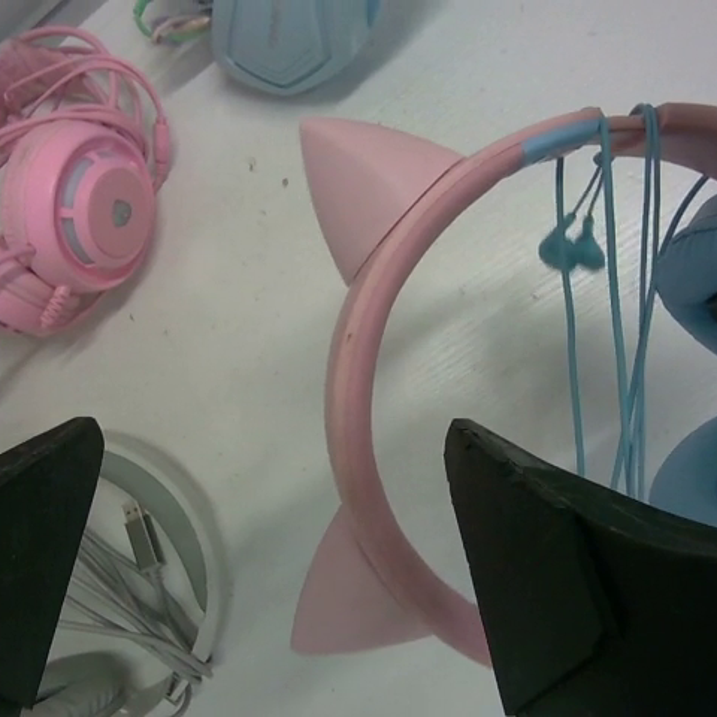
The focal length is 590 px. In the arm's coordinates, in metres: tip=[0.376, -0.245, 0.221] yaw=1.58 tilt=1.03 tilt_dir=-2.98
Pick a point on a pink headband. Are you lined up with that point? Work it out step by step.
Pink headband: pixel (351, 344)
Where the gripper would land, going straight down: (372, 436)
Gap right in the image: about 0.020 m, after correcting for the viewing angle (in raw pixels, the point is left of the landing spot)
Gap up in the image: about 0.023 m
Image right, in the arm's axes = (cos(yaw), sin(yaw)) = (cos(1.58), sin(1.58)) = (-0.009, 1.000)
Image up, in the arm's axes = (-sin(yaw), cos(yaw)) = (-1.000, -0.009)
Move = gap right * image right + gap up * image up = 0.020 * (-0.009, 1.000) + 0.023 * (-1.000, -0.009) = (-0.023, 0.020) m
New position = tip + move = (0.376, -0.245) + (-0.023, 0.020) = (0.353, -0.225) m
Length of the move = sqrt((-0.023)^2 + 0.020^2) = 0.030 m
Lined up (within 0.02 m)? 0.030 >= 0.02, so no
